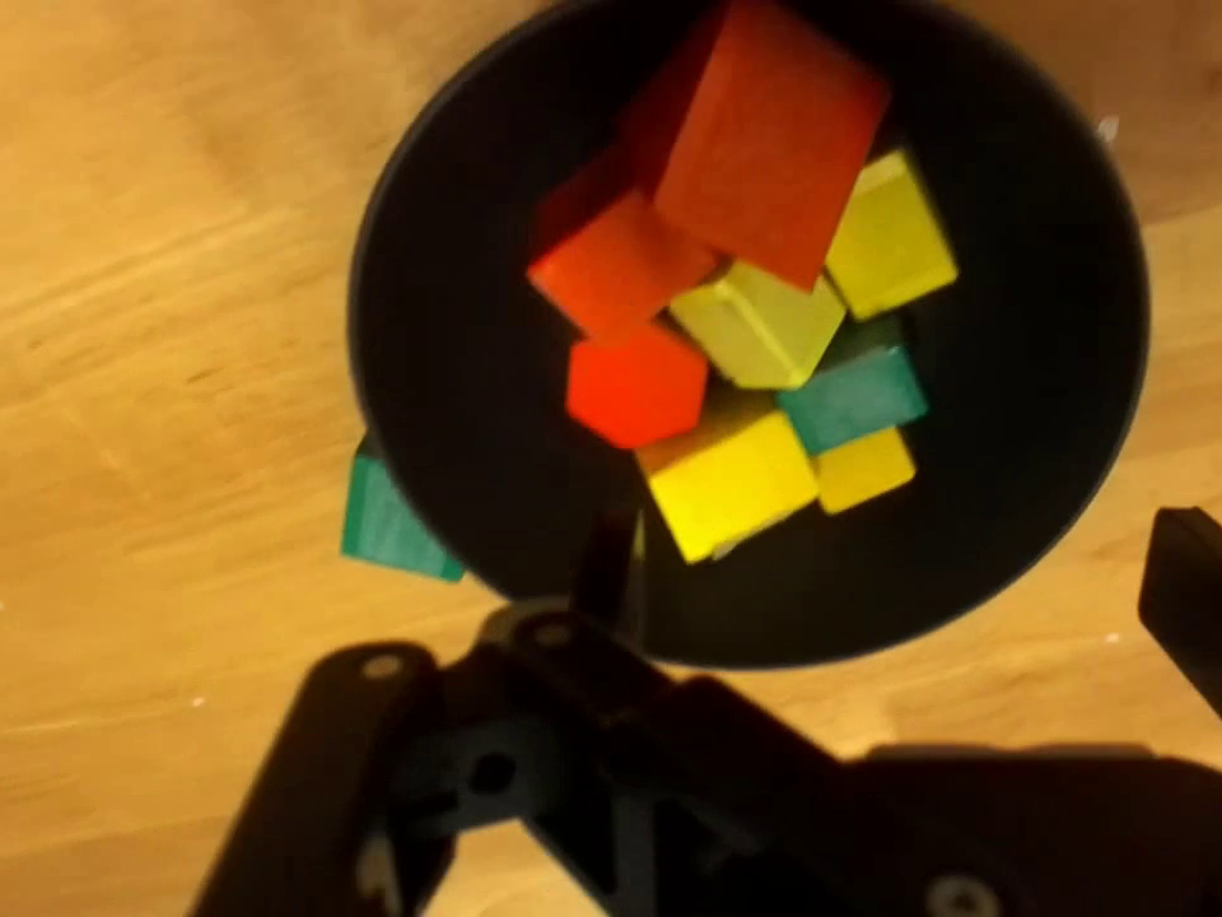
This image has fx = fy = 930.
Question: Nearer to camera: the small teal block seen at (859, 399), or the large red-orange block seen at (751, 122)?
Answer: large red-orange block

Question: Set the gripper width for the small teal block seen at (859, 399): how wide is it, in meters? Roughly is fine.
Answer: 0.03

